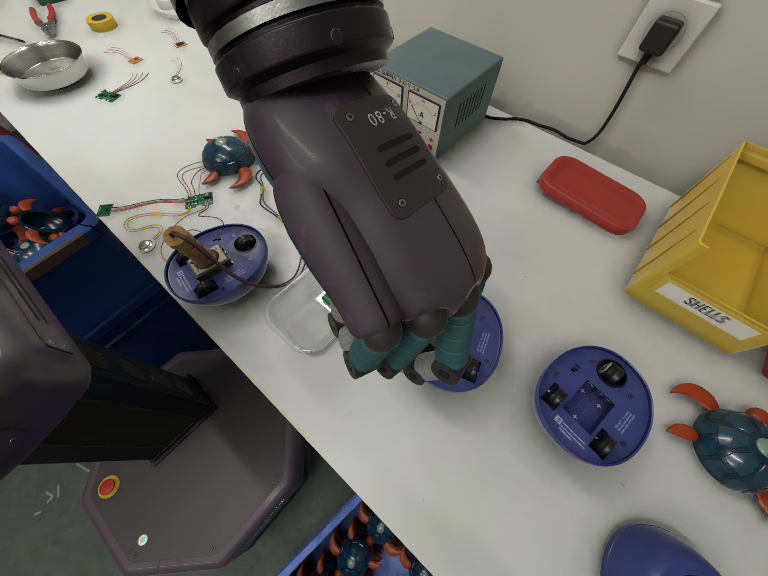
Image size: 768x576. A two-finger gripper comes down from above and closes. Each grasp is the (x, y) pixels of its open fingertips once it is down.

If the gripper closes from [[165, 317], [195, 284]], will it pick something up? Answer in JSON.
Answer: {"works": false, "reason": "finger_hits_object"}

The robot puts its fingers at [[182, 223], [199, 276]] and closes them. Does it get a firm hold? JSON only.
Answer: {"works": true}

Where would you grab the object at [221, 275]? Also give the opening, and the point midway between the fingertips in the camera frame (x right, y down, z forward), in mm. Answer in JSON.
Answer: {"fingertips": [[161, 261], [199, 226]], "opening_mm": 56, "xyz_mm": [-228, -50, 344]}

